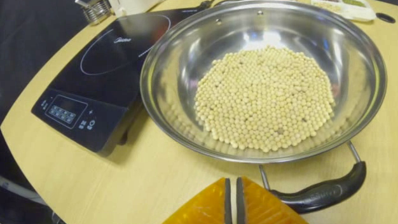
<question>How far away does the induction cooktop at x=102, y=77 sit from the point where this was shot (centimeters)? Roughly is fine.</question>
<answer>30 centimeters, roughly.</answer>
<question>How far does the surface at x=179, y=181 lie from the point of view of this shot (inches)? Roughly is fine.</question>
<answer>Roughly 9 inches.</answer>
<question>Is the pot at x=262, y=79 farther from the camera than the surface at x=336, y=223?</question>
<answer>Yes.</answer>
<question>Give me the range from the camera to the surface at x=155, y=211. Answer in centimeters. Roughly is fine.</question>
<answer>20 centimeters or so.</answer>
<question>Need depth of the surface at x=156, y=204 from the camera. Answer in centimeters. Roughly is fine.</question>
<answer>Looks like 21 centimeters.</answer>
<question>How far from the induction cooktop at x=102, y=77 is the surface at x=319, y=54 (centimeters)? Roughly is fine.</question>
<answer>33 centimeters or so.</answer>
